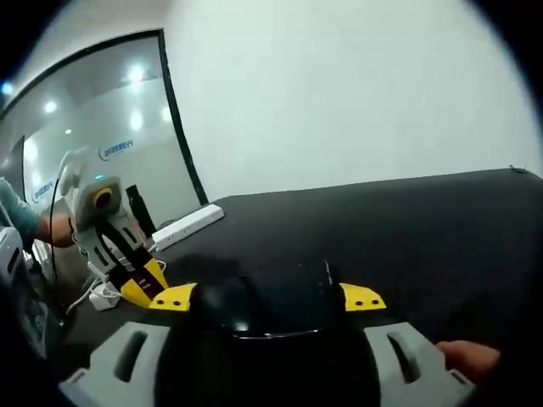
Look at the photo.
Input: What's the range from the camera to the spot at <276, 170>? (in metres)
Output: Roughly 0.540 metres from the viewpoint.
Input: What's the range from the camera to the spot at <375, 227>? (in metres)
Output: Roughly 0.173 metres from the viewpoint.
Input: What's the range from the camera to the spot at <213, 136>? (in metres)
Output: Roughly 0.739 metres from the viewpoint.
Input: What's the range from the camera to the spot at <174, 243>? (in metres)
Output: Roughly 0.389 metres from the viewpoint.
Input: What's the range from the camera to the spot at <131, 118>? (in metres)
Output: Roughly 0.793 metres from the viewpoint.
